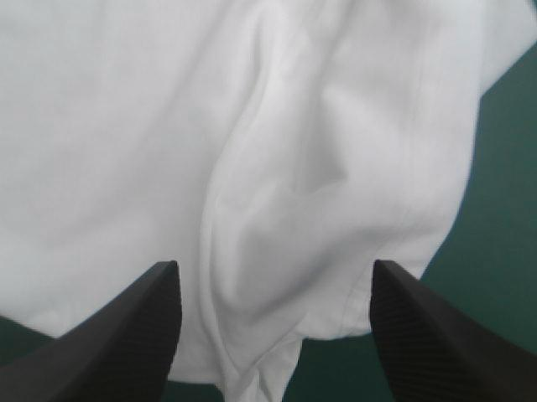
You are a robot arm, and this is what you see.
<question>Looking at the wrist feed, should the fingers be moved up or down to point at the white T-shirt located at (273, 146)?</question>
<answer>Up.</answer>
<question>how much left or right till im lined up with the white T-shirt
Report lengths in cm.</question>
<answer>Right 0.1 centimetres.</answer>
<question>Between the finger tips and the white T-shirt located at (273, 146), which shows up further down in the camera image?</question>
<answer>The finger tips.</answer>
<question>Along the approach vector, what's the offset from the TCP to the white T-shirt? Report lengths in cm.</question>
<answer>7.3 centimetres.</answer>
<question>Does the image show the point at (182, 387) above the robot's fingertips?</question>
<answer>No.</answer>
